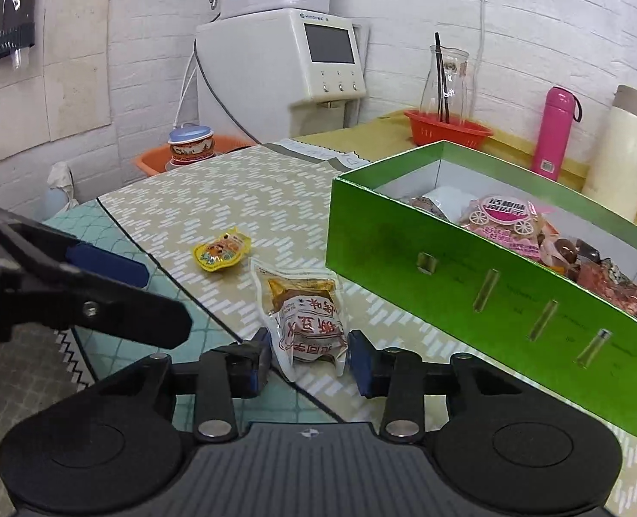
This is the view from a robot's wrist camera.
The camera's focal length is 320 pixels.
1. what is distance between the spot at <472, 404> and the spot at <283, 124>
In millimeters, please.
roughly 714 millimeters
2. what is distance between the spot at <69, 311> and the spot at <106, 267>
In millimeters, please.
roughly 113 millimeters
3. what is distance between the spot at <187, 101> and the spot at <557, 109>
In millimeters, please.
roughly 1011 millimeters
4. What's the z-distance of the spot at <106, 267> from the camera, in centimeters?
Roughly 17.1 centimeters from the viewpoint.
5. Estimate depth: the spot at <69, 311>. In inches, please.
2.9 inches from the camera.
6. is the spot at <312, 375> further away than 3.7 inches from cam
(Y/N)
Y
